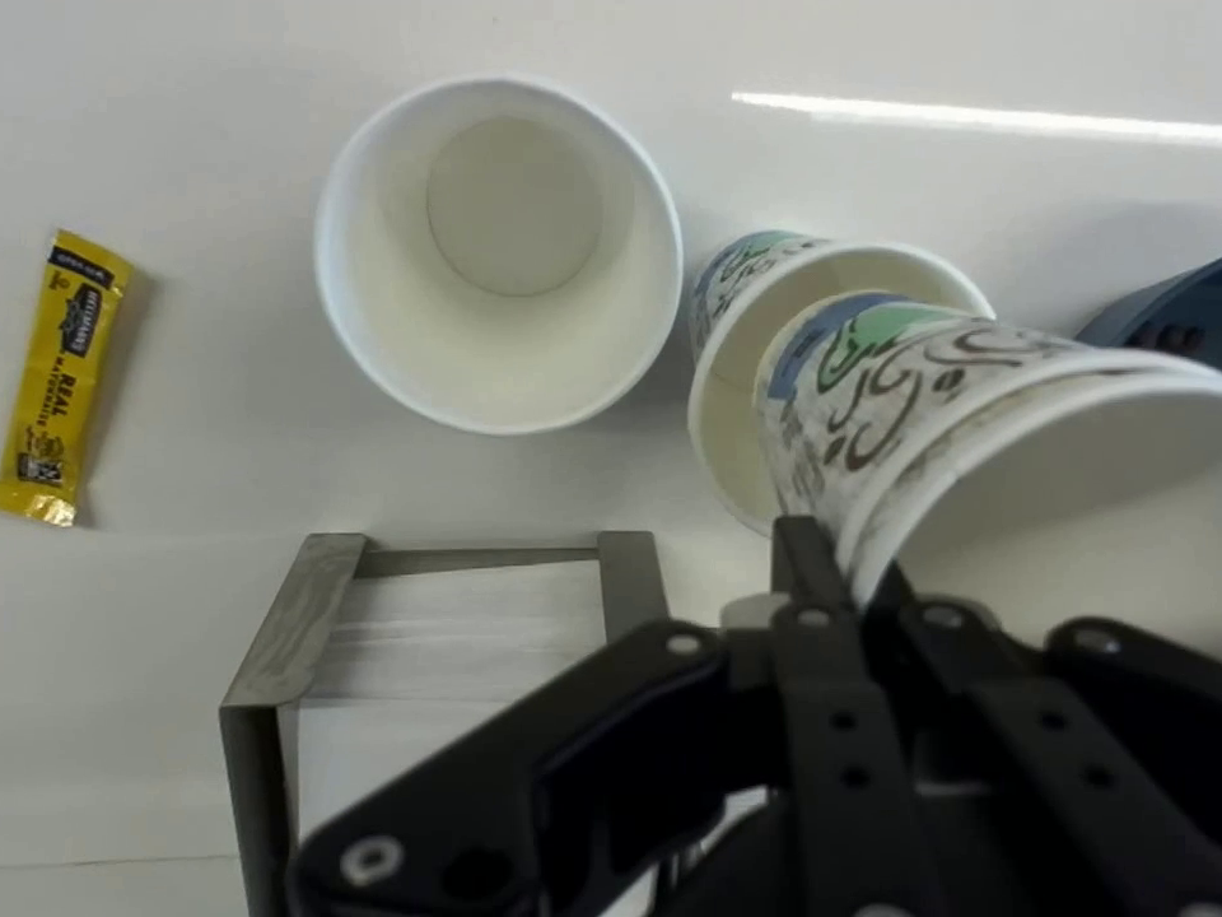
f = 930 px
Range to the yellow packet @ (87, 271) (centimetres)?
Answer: 32cm.
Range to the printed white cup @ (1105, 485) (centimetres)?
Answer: 18cm.
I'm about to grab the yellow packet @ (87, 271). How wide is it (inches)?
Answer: 1in.
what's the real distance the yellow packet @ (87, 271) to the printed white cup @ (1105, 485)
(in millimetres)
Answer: 320mm.
